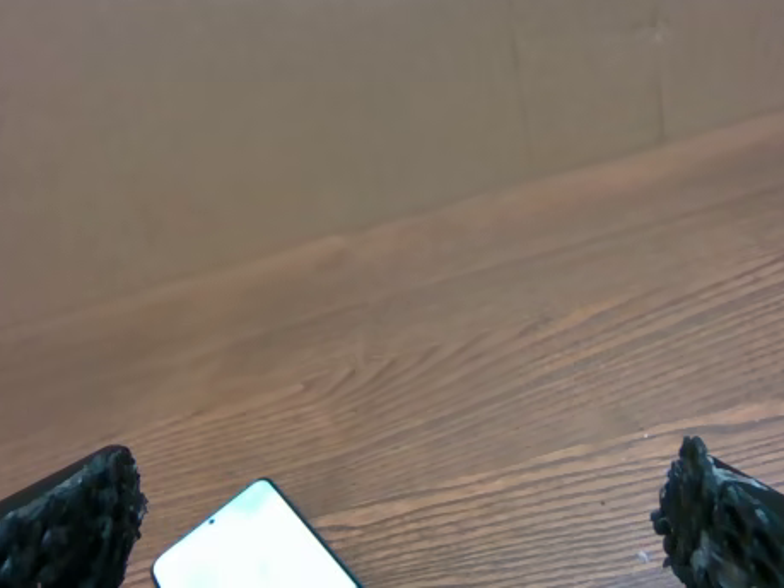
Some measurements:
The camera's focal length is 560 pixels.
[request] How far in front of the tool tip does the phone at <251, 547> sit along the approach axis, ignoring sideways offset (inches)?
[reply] About 4.8 inches along the axis.
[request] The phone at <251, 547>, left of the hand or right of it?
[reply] The answer is left.
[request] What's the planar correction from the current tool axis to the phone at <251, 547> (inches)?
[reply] Move the gripper 3.2 inches to the left and 6.8 inches down.
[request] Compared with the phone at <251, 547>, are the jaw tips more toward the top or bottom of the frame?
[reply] The jaw tips are closer to the top edge than the phone at <251, 547>.
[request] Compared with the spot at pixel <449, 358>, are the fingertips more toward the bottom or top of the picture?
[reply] The fingertips are closer to the bottom edge than the spot at pixel <449, 358>.
